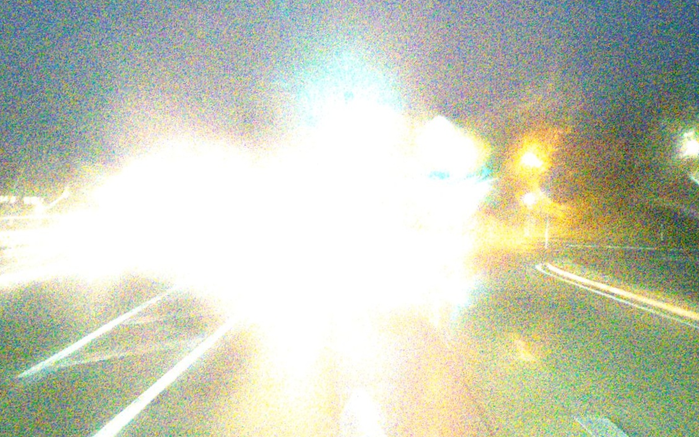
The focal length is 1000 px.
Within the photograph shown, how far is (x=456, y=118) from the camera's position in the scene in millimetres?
43628

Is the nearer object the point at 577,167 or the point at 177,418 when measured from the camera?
the point at 177,418

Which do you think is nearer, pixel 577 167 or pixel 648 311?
pixel 648 311

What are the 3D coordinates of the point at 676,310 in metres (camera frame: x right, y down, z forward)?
(5.21, 1.40, 15.80)

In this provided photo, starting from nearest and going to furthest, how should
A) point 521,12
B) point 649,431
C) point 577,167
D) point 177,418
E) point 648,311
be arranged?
point 649,431 < point 177,418 < point 648,311 < point 521,12 < point 577,167

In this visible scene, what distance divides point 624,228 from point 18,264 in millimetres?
46542

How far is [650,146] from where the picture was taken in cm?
3441

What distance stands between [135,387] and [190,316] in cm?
573

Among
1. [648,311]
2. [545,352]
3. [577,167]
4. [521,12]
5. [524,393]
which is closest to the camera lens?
[524,393]

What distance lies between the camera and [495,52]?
43098 mm

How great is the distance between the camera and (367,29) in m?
43.3

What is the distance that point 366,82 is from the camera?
43.7m

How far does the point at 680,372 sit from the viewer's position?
9.66 metres

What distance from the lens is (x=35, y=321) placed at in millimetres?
13166

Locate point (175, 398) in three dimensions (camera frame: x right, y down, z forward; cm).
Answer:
(-138, 137, 805)

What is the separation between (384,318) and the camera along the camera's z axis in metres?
12.9

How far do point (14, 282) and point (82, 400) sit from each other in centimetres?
1188

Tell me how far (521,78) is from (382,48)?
6.15 m

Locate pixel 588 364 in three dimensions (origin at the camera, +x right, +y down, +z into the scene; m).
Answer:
(2.41, 1.40, 10.00)

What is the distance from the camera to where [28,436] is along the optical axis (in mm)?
6804

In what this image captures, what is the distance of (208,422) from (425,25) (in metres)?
37.4

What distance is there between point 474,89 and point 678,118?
11.3m

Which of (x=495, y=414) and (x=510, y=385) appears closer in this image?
(x=495, y=414)
